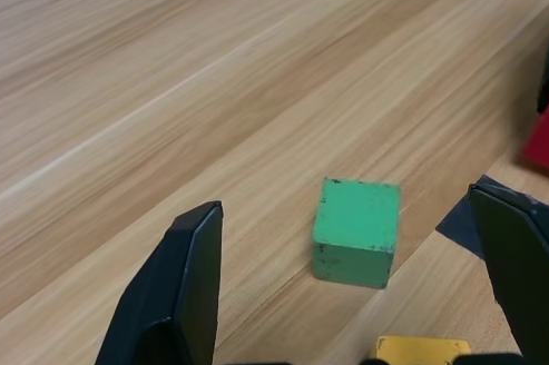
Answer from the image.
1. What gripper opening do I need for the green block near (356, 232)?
Close to 0.041 m.
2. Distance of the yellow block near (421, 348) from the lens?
That's 0.183 m.
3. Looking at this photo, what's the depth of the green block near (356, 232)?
The camera is 0.212 m from the green block near (356, 232).
